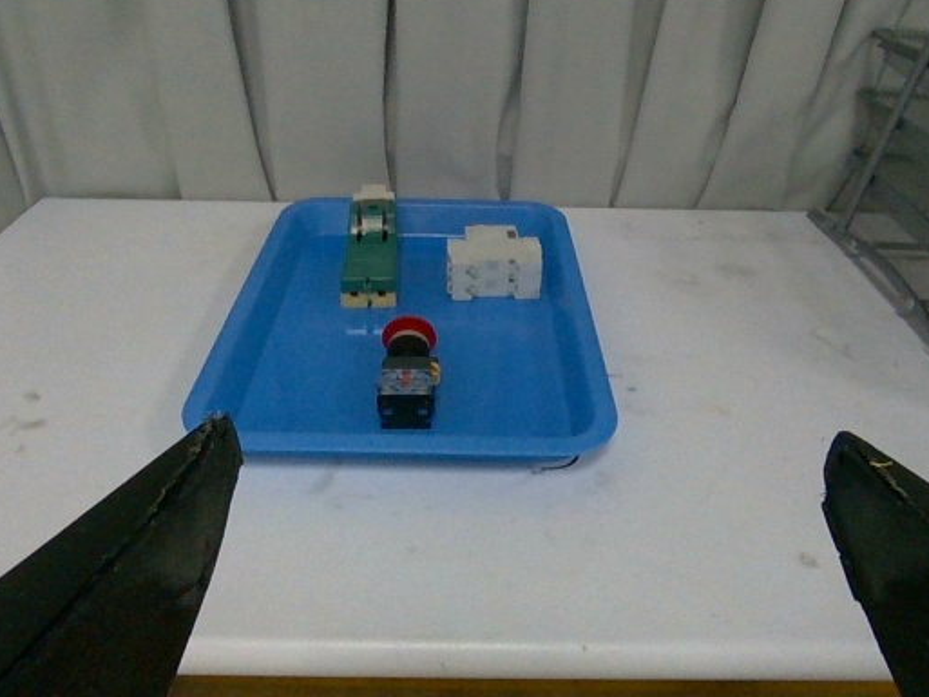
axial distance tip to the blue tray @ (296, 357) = 14 inches
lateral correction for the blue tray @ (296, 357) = Left: 5 inches
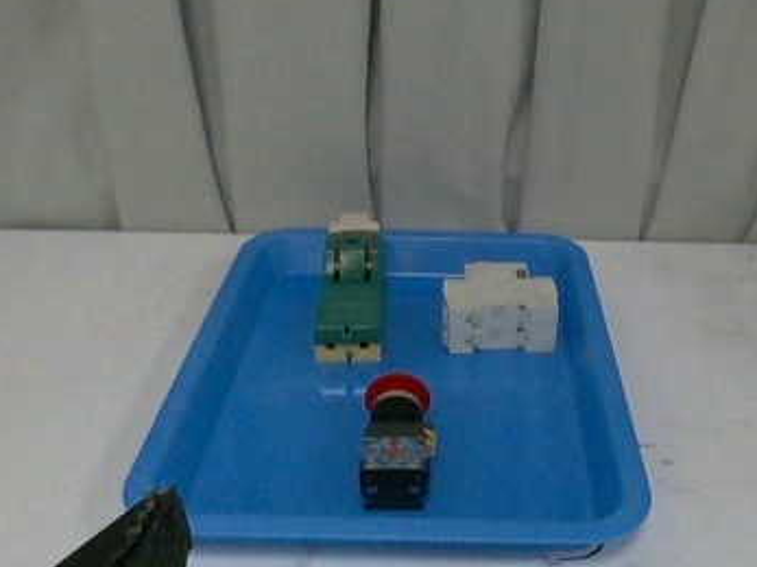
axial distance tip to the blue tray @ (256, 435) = 13 inches
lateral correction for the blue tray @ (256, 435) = Left: 5 inches
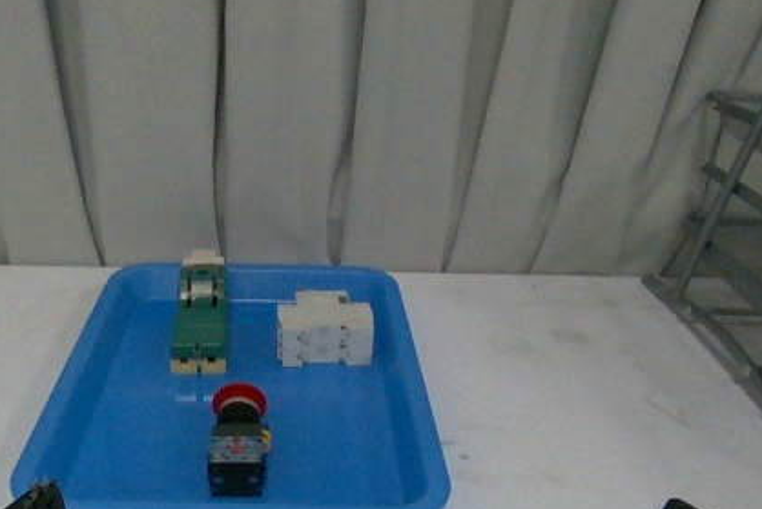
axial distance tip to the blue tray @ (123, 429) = 13 inches
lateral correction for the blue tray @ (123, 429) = Left: 5 inches
